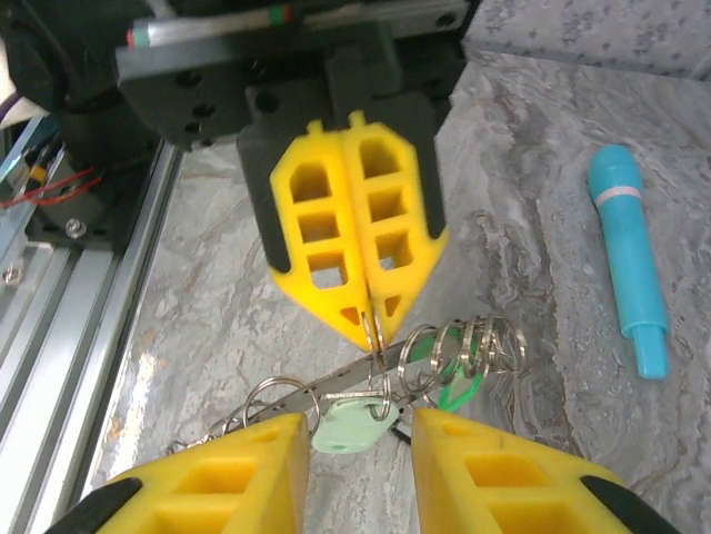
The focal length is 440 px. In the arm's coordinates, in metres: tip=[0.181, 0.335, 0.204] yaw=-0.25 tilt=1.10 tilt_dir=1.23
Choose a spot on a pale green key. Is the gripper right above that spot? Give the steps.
Pale green key: at (349, 431)
Going straight down, the gripper lands at: (302, 531)
Offset right in the image ≈ 0.004 m
Offset up in the image ≈ 0.012 m
Image right, in the arm's axes = (cos(yaw), sin(yaw)) = (cos(-0.25), sin(-0.25)) = (0.969, -0.247)
Image up, in the arm's axes = (-sin(yaw), cos(yaw)) = (0.247, 0.969)
Move = offset right × image right + offset up × image up = 0.004 × (0.969, -0.247) + 0.012 × (0.247, 0.969) = (0.007, 0.011) m
Goal = tip + move = (0.181, 0.335) + (0.007, 0.011) = (0.188, 0.346) m
Length of the move = √(0.007² + 0.011²) = 0.013 m
Lined up (within 0.02 m)? 0.013 < 0.02, so yes
